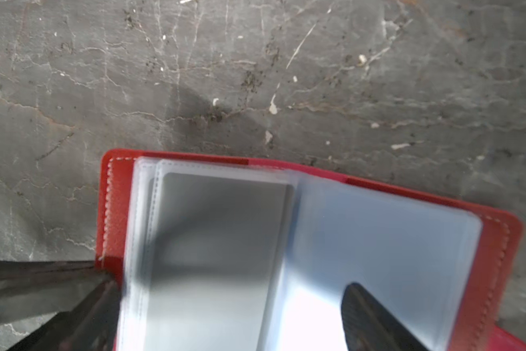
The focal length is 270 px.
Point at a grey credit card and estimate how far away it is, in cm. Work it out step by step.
Pixel: (217, 245)
Edge pixels: (150, 275), (272, 288)
Size in pixels = √((272 - 150)² + (288 - 275)²) = 123 px
Real size ≈ 5.1 cm
Distance = focal length · real size / size in pixels = 270 · 5.1 / 123 = 11.2 cm
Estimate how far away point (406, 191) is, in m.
0.107
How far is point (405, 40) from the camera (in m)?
0.104
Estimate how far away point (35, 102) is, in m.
0.171
